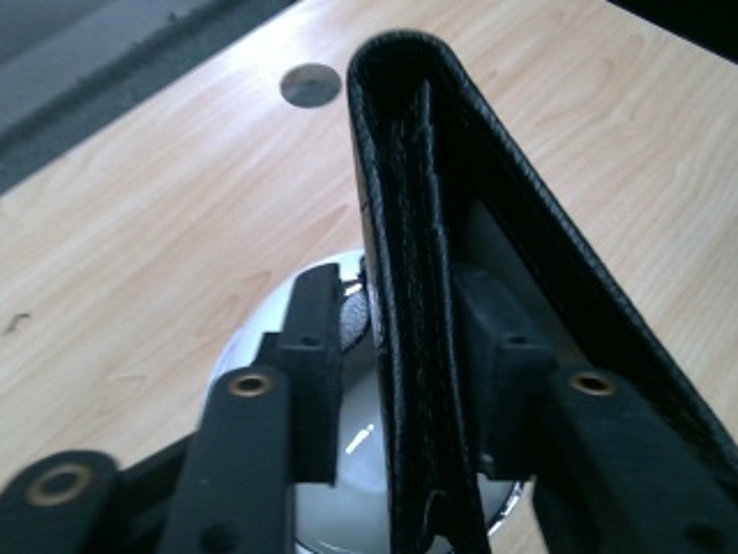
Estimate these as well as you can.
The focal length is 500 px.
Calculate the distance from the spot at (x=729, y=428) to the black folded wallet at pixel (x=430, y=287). Around 0.287m
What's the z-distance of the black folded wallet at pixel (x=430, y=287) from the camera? Around 0.086m
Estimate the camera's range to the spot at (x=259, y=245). Around 0.331m
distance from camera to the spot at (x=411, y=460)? Around 0.080m
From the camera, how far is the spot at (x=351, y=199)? Around 0.349m
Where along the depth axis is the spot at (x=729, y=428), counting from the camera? Around 0.286m
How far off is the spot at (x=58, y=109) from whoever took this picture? Around 1.158m
